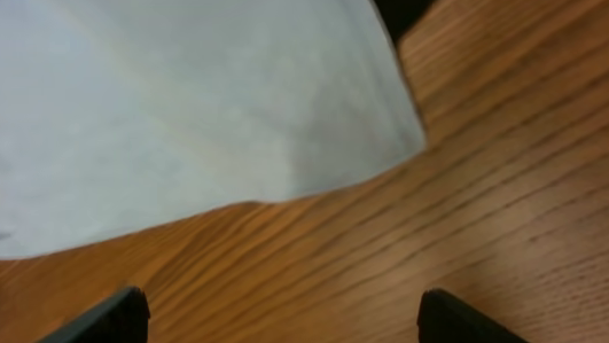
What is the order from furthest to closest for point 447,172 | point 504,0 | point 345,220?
point 345,220, point 447,172, point 504,0

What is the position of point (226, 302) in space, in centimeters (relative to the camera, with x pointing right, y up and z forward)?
(-5.1, -8.5, 24.0)

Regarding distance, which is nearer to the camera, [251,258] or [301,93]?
[301,93]

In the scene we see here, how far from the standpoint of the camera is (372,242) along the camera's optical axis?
20.0cm

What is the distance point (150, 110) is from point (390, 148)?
130 millimetres

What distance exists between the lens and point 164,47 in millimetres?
187

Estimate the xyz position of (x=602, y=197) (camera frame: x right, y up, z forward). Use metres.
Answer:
(0.128, -0.011, 0.166)

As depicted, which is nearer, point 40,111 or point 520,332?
point 520,332

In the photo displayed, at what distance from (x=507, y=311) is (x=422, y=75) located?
12.9cm

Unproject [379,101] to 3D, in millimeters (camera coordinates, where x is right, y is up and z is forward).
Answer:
(33, 31, 167)

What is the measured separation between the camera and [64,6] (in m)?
0.19

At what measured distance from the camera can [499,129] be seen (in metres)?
0.17

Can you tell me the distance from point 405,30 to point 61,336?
15.7 centimetres

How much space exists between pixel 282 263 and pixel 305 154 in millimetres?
72

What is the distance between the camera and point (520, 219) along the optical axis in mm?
178

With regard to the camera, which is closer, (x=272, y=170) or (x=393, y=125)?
(x=393, y=125)

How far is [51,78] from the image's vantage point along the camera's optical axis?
211mm

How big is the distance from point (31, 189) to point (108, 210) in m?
0.06

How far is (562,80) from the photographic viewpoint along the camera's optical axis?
0.15 meters

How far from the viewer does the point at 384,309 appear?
213 mm

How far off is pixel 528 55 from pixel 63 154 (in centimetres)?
25.8

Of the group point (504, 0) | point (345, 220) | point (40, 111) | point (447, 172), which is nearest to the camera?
point (504, 0)

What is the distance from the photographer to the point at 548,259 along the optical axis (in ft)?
0.59
